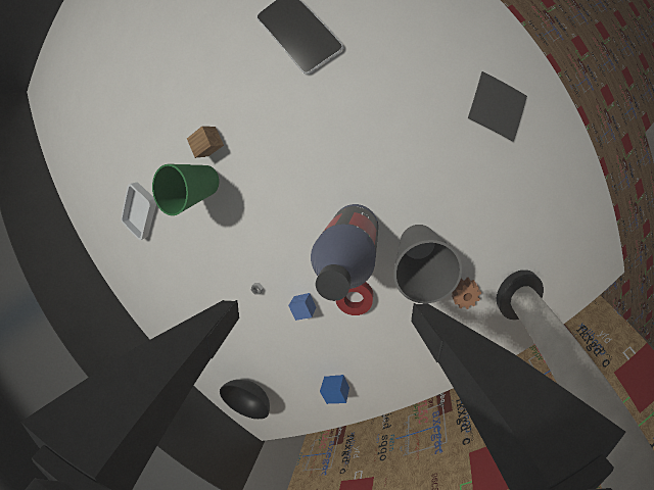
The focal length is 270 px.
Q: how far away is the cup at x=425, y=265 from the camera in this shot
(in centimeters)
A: about 36.7 cm
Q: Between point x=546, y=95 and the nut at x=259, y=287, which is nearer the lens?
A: point x=546, y=95
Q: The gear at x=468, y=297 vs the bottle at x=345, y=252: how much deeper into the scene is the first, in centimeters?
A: about 13.1 cm
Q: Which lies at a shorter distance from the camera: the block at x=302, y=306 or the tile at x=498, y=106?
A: the tile
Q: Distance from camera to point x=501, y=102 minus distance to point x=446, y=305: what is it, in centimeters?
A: about -12.8 cm
